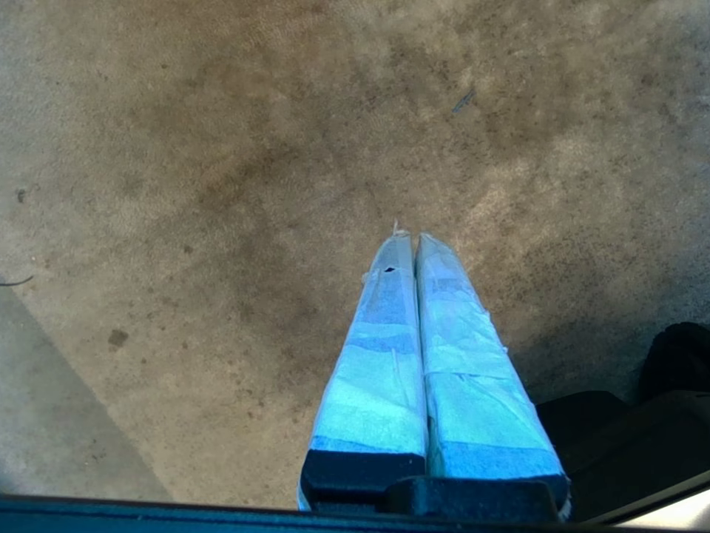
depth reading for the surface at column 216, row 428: 56cm.
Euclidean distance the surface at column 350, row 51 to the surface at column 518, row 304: 30cm.
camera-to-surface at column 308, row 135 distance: 46cm.
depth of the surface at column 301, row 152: 46cm.
